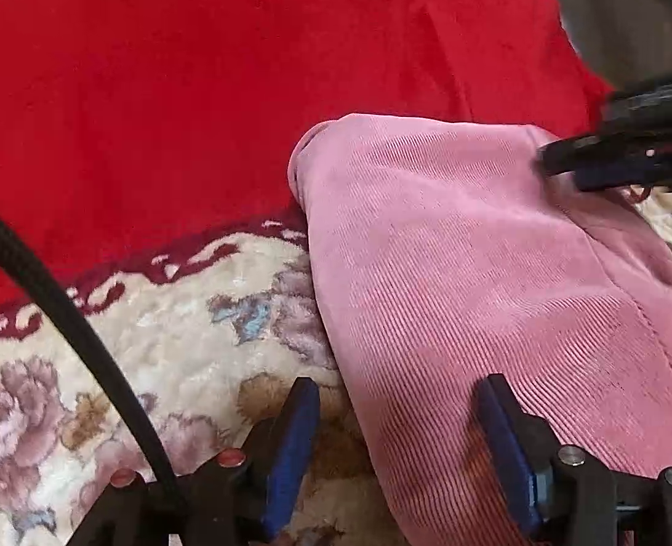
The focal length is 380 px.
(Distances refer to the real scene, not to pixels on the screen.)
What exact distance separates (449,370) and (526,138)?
0.17 m

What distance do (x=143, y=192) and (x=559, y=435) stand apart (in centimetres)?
40.9

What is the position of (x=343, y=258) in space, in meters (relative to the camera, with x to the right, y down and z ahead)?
(0.004, -0.007, 0.184)

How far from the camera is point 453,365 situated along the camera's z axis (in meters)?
0.12

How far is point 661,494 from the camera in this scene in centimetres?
4.7

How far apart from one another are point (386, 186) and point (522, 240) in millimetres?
79

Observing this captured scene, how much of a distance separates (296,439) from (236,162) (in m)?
0.34

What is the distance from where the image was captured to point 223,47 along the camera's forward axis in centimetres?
36.0

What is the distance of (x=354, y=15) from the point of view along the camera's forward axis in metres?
0.38

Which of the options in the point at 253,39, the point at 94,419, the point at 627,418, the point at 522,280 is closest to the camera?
the point at 627,418

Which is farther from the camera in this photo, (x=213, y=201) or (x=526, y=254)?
(x=213, y=201)

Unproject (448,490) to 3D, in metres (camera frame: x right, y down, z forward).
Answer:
(0.030, 0.063, 0.092)

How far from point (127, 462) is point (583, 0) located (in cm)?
99.0

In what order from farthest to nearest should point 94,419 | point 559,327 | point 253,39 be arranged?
point 253,39
point 94,419
point 559,327

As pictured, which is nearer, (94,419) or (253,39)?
(94,419)

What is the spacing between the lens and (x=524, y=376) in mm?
110

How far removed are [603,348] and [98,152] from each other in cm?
46.7

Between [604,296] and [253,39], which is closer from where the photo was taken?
[604,296]

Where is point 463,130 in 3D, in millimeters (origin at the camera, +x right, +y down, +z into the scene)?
(78, -91, 217)

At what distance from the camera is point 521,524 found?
0.197ft

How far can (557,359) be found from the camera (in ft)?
0.36

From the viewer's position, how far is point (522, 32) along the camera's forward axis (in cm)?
42.8

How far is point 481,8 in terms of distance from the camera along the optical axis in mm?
407
